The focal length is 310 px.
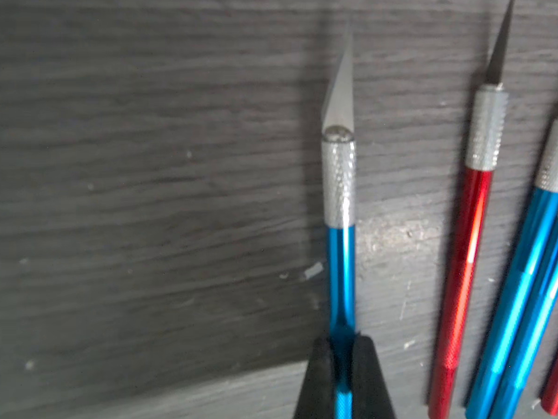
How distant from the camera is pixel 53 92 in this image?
0.068 metres

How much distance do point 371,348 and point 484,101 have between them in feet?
0.226

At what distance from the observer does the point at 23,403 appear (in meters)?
0.095

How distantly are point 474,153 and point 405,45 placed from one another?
0.033m

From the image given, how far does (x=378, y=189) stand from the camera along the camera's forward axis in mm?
81

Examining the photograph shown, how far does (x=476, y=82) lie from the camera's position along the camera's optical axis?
0.238 feet

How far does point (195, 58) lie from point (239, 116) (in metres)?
0.014

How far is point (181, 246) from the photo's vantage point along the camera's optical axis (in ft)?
0.271

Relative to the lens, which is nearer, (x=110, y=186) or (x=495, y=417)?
(x=110, y=186)

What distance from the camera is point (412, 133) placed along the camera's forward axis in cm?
7.6

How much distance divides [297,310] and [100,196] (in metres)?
0.056

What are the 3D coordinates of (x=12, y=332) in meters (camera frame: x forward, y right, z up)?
(0.087, -0.059, -0.026)

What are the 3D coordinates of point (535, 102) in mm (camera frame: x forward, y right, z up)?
(76, 74, 29)

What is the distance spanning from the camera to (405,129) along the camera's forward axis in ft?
0.249

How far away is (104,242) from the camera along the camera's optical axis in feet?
0.264

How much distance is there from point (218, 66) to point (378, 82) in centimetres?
3.7

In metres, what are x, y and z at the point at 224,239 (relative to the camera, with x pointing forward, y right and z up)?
(0.083, -0.013, -0.007)

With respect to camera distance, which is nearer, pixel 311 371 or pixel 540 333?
pixel 311 371

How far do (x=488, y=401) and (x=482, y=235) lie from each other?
0.066 metres

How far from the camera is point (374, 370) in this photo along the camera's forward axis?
7.8 centimetres
